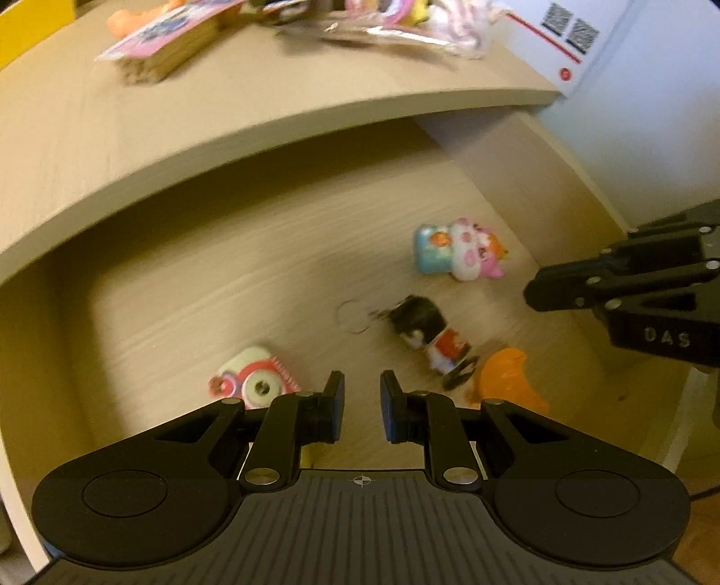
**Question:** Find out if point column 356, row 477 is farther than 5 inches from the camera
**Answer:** no

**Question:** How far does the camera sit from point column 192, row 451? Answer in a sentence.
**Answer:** The estimated depth of point column 192, row 451 from the camera is 2.4 inches.

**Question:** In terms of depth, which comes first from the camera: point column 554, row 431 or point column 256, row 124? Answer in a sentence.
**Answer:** Point column 554, row 431 and point column 256, row 124 differ in depth, and the closer of them is point column 554, row 431.

